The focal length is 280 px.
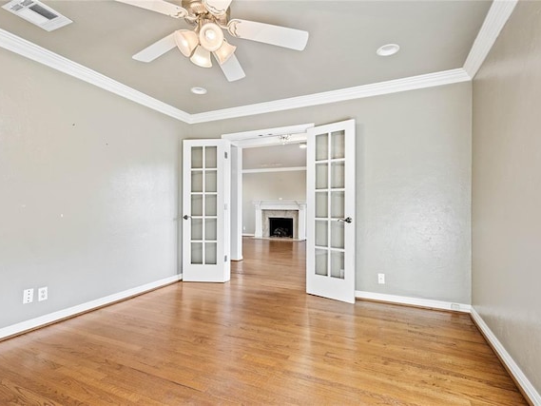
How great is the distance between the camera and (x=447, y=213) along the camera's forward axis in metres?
3.01

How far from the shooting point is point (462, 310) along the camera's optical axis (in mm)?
2950

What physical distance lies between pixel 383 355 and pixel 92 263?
9.72 ft

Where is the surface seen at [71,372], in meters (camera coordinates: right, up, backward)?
(-1.34, -1.14, -1.90)

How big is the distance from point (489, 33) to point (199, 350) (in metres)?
3.37

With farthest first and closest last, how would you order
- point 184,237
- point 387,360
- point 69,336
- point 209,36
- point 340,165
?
point 184,237 > point 340,165 > point 69,336 > point 387,360 > point 209,36

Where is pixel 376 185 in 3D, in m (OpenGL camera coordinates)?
(1.24, 0.20, -3.33)

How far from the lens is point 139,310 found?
3044 millimetres

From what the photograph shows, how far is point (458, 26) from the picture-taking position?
2.22 metres

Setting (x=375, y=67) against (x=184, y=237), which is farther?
(x=184, y=237)

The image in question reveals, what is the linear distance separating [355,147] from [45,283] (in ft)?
11.5

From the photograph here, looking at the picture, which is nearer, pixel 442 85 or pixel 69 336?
pixel 69 336

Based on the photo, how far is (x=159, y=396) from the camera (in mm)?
1662

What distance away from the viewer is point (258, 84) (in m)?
3.26

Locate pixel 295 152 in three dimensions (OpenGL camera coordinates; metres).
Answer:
(0.70, 1.44, -8.04)

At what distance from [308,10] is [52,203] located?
280 centimetres

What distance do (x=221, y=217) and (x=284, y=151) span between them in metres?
4.35

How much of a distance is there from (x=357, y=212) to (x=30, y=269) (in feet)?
11.0

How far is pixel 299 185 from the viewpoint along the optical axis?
9372 mm

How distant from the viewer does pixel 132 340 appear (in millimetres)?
2348

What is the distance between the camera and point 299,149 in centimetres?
784

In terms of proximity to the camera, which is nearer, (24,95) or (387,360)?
(387,360)

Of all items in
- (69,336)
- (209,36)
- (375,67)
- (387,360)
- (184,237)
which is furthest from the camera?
(184,237)
